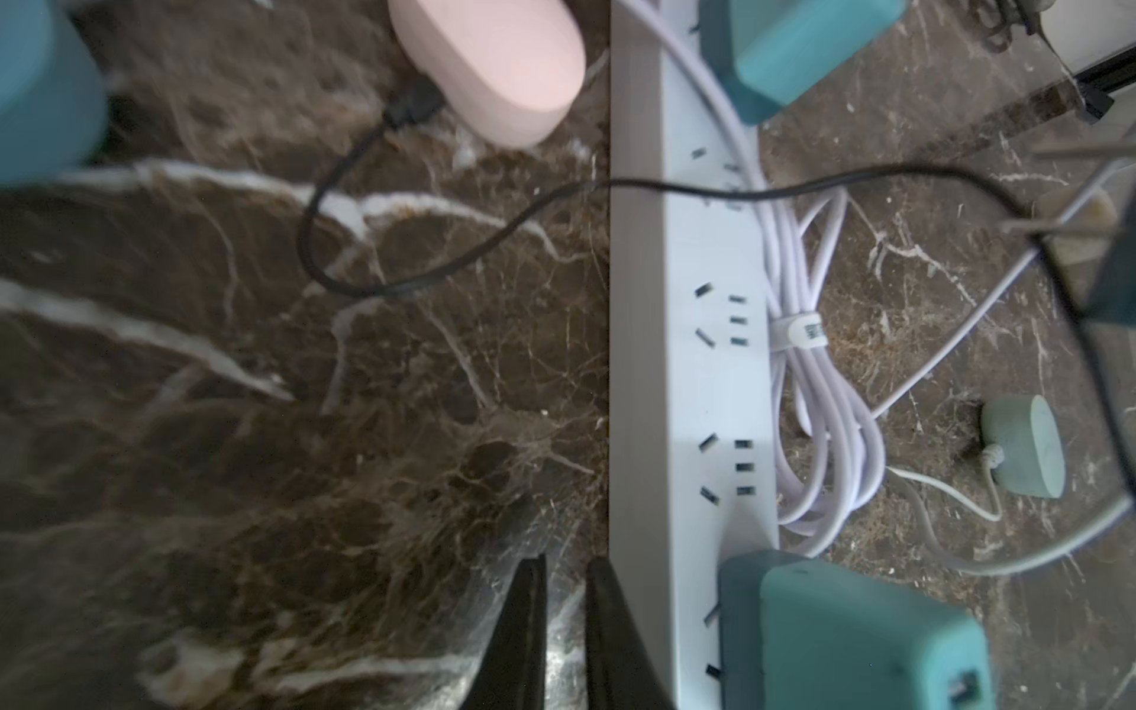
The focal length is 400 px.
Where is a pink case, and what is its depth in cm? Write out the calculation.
Position in the image: (499, 52)
Opposite edges: (426, 74), (584, 74)
Apparent size = 584 − 426 = 158 px
Real size ≈ 4.5 cm
Depth = focal length × real size / apparent size = 400 × 4.5 / 158 = 11.4 cm
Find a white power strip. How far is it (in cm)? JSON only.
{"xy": [692, 418], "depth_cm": 11.1}
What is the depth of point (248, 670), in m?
0.087
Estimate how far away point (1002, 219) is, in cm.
32.5
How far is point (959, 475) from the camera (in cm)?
24.2
